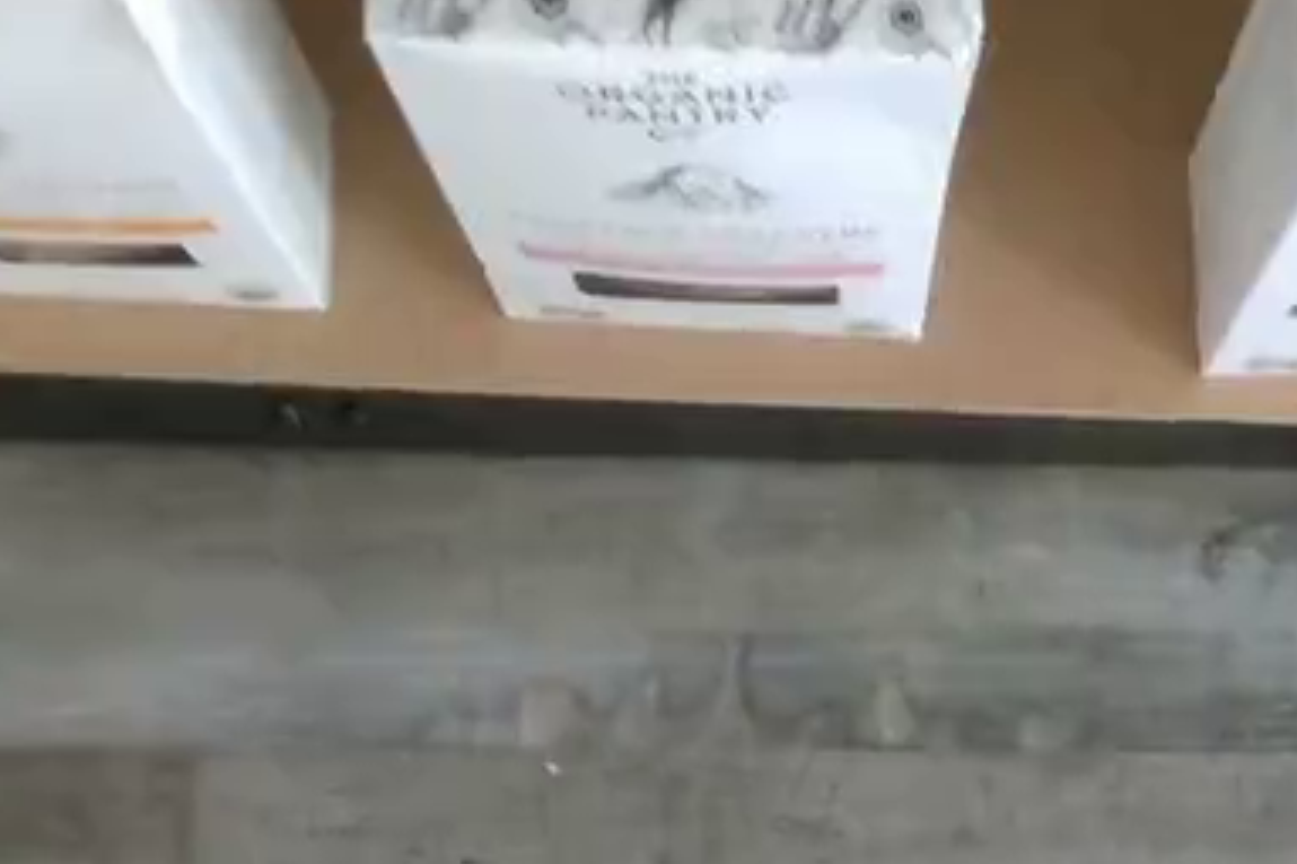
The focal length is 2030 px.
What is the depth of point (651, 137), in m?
0.448
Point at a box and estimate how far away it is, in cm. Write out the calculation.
Position in the image: (682, 96)
Edges: (404, 106), (963, 106)
Size in the image = 963 - 404 = 559 px
Actual size ≈ 11.9 cm
Depth = focal length × actual size / size in the image = 2030 × 11.9 / 559 = 43.2 cm
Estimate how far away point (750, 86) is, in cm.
42.4
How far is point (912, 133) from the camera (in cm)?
44.8
